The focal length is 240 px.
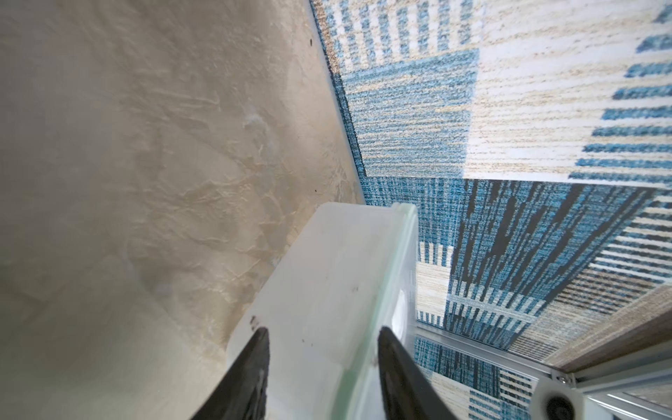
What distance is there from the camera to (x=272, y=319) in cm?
12.1

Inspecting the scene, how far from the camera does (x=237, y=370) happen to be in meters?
0.072

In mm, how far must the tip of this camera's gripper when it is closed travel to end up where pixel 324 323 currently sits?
12

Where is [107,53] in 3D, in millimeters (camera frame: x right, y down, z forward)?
(-69, -45, 74)

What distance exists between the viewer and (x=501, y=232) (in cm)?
30.3

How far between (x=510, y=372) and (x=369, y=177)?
632 mm

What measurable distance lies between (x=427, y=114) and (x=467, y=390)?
684 millimetres

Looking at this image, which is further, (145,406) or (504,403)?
(504,403)

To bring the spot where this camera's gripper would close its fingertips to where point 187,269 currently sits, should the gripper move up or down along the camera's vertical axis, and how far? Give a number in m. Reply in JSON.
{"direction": "up", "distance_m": 0.024}

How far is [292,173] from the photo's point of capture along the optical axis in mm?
164

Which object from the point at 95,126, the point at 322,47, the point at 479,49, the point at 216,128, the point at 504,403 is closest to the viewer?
the point at 95,126

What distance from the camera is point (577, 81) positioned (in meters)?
0.156

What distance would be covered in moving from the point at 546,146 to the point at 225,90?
9.86 inches

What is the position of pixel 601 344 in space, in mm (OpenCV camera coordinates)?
(471, 224, 401)

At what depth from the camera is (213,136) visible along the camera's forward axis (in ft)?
0.359

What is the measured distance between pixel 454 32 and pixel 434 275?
0.405 metres

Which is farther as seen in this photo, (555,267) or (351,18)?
(555,267)

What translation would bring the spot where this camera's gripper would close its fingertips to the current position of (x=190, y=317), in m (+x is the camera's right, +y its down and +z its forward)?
(-0.060, -0.003, 0.010)

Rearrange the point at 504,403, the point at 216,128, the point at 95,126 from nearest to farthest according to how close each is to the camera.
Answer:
1. the point at 95,126
2. the point at 216,128
3. the point at 504,403

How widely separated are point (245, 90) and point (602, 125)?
0.249 meters

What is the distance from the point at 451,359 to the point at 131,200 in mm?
783

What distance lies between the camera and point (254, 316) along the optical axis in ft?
0.427

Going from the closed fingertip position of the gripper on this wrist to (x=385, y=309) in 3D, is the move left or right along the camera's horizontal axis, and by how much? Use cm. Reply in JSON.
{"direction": "right", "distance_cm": 2.7}

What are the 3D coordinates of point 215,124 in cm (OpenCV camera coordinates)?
(-5.1, -3.5, 11.0)

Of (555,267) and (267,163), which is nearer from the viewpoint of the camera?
(267,163)

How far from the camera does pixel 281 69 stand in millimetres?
147

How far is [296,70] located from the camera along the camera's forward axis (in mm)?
160
